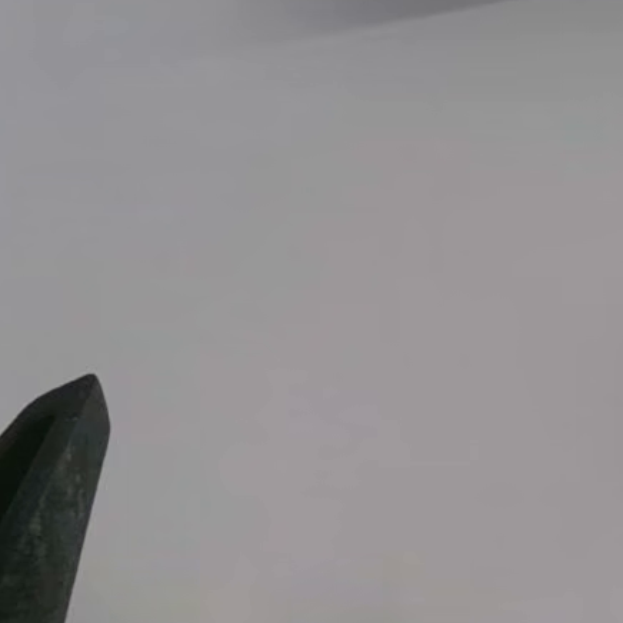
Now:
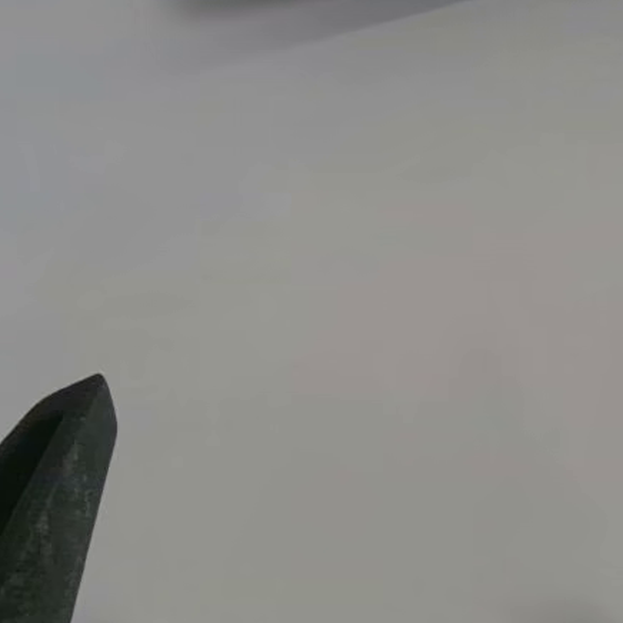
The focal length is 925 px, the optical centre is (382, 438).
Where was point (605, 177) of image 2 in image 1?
[576, 208]
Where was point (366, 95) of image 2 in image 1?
[395, 98]
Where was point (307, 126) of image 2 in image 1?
[347, 125]
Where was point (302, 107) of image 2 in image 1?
[342, 104]
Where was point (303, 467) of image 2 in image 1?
[355, 429]
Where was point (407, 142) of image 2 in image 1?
[428, 153]
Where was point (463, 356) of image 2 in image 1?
[466, 352]
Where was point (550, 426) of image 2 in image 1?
[522, 412]
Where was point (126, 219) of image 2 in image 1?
[204, 199]
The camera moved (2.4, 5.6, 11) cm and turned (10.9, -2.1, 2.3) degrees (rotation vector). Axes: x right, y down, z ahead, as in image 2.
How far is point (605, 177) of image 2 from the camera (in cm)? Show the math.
Match in image 1: (576, 208)
Lens distortion: small
Without the rotation = (576, 208) rotated by (-10.9, 2.1, -2.3) degrees = (600, 379)
Parallax in y = 379 − 177 = 202 px
Pixels from centre = 379 − 438 = -59 px
Depth = (focal length × move down − pixels from centre × move ahead) ÷ parallax = (925 × 5.6 − (-59) × 11) ÷ 202 = (5180 − (-649)) ÷ 202 = 5829 ÷ 202 = 28.9 cm
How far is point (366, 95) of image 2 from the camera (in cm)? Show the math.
Match in image 1: (395, 98)
Lens distortion: small
Without the rotation = (395, 98) rotated by (-10.9, 2.1, -2.3) degrees = (418, 286)
Parallax in y = 286 − 95 = 191 px
Pixels from centre = 286 − 438 = -152 px
Depth = (focal length × move down − pixels from centre × move ahead) ÷ parallax = (925 × 5.6 − (-152) × 11) ÷ 191 = (5180 − (-1672)) ÷ 191 = 6852 ÷ 191 = 35.9 cm
